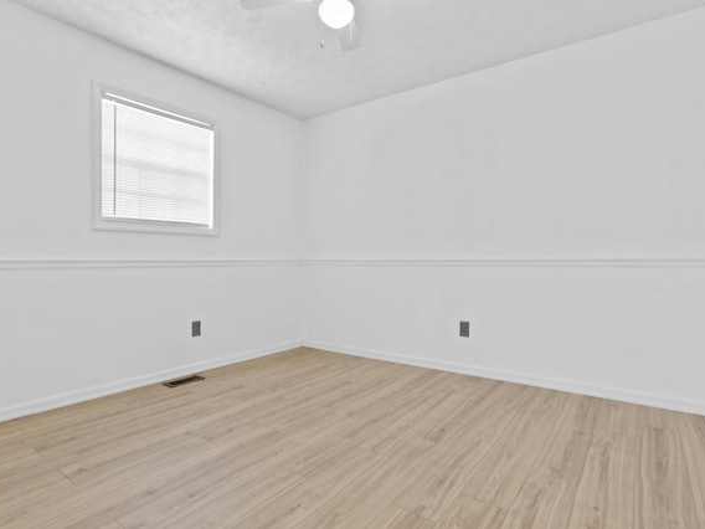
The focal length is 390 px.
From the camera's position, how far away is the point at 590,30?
2545 mm

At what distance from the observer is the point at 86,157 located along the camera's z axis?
2453mm

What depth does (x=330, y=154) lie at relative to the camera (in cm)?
394

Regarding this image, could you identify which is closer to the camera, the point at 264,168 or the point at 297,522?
the point at 297,522

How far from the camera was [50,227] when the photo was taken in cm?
231

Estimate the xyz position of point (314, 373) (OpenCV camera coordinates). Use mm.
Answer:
(-306, 872, 3102)

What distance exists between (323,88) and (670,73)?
7.97 ft

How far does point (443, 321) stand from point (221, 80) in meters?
2.70

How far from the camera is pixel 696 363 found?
2.35 meters

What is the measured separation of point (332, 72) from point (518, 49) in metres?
1.37

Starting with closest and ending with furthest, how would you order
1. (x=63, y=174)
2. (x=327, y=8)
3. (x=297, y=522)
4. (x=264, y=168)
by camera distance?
1. (x=297, y=522)
2. (x=327, y=8)
3. (x=63, y=174)
4. (x=264, y=168)

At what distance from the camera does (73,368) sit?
2.39 meters

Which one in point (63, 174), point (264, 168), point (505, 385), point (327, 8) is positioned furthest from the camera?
point (264, 168)

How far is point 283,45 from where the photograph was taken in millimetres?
2636

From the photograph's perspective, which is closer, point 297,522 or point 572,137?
point 297,522

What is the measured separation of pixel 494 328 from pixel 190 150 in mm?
2803

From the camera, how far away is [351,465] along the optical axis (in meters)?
1.68

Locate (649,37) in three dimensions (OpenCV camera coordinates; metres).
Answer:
(1.87, -1.42, 2.47)

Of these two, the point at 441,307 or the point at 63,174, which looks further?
the point at 441,307

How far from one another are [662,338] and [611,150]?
1.23m

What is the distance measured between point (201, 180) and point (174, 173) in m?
0.24

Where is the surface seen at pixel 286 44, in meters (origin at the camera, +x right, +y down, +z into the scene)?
(-0.45, -1.50, 2.62)

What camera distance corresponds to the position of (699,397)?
7.66ft
